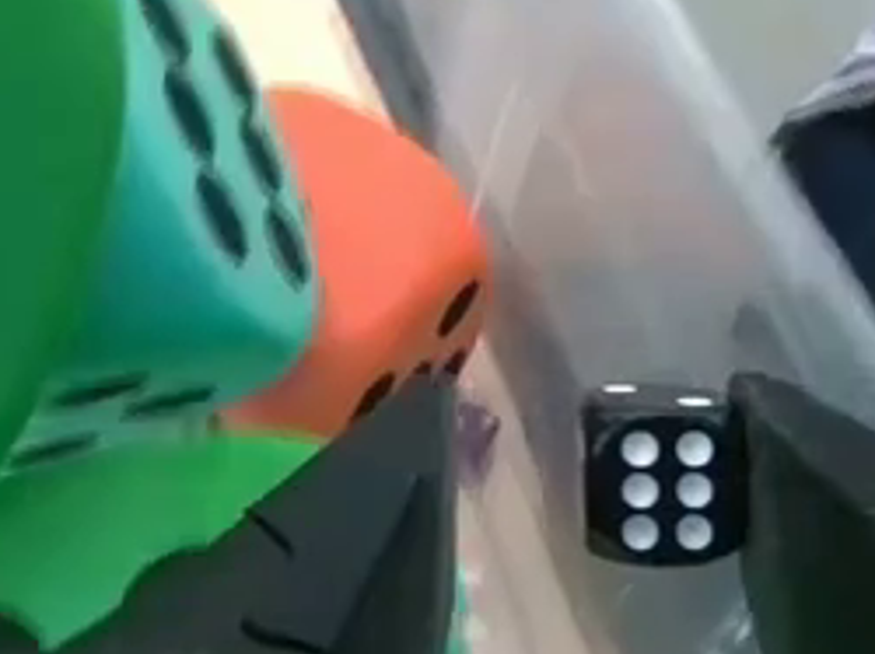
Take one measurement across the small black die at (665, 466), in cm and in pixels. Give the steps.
Real span ≈ 1.6 cm
Endpoints: (665, 386), (665, 564)
Span in pixels = 564 − 386 = 178 px
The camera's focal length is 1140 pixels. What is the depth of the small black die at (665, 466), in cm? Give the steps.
Depth = focal length × real span / span in pixels = 1140 × 1.6 / 178 = 10.2 cm
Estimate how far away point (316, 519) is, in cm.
7.4
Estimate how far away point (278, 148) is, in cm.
23.1
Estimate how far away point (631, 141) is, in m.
0.23
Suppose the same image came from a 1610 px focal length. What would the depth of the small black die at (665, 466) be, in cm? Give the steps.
Depth = focal length × real span / span in pixels = 1610 × 1.6 / 178 = 14.5 cm
